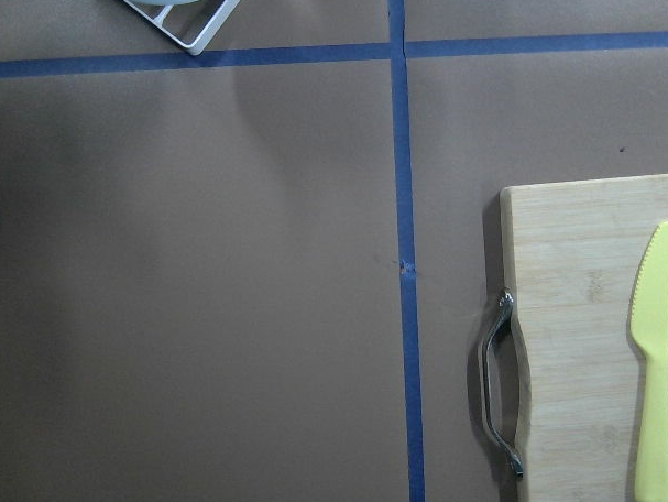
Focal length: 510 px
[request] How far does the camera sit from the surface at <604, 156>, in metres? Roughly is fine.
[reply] Roughly 0.32 metres from the viewpoint.
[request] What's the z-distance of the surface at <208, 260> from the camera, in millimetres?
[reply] Roughly 315 millimetres from the viewpoint.
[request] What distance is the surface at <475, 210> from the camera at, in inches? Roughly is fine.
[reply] Depth: 12 inches.
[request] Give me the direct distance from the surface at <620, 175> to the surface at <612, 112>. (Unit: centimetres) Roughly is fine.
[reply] Somewhere around 4 centimetres.
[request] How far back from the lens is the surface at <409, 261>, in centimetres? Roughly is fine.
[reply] The surface at <409, 261> sits about 32 centimetres away.
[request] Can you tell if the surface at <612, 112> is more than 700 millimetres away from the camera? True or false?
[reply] false
